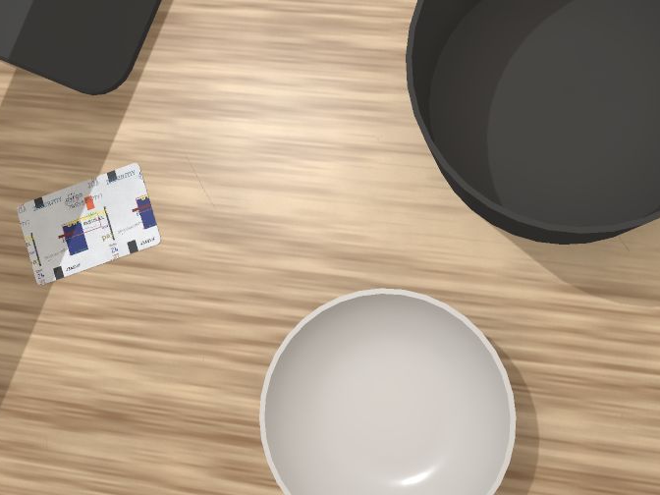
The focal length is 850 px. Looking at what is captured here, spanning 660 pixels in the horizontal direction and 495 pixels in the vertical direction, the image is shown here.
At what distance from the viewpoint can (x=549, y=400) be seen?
48.3 cm

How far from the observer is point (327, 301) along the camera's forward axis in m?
0.51

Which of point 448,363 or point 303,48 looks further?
point 303,48

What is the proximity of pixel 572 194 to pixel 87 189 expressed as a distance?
0.30 metres

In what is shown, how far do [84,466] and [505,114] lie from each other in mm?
333

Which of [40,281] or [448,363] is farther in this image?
[40,281]

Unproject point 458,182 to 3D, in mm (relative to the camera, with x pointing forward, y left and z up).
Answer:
(408, -62, 31)

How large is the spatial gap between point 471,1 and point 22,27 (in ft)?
0.93

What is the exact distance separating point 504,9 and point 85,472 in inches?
14.90

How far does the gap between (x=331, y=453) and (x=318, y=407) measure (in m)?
0.03

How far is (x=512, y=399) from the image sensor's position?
1.495 ft

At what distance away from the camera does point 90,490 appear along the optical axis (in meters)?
0.53

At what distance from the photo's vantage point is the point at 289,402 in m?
0.49

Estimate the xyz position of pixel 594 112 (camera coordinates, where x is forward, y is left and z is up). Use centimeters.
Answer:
(48.7, -15.3, 7.8)

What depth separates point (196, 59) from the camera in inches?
21.19

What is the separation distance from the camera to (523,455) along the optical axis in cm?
48.4

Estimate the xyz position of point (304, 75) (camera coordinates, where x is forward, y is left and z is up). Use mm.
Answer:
(525, 15, 106)

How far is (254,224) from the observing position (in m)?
0.52

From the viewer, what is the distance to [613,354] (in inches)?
18.86

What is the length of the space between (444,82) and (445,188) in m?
0.06
